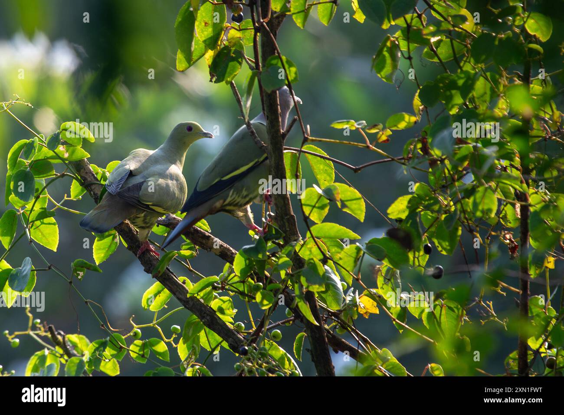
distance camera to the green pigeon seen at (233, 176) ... 126 centimeters
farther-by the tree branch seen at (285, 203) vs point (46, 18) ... 21 centimeters
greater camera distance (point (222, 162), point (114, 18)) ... point (222, 162)
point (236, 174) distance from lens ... 126 centimeters
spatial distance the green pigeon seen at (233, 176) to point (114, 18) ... 54 centimeters
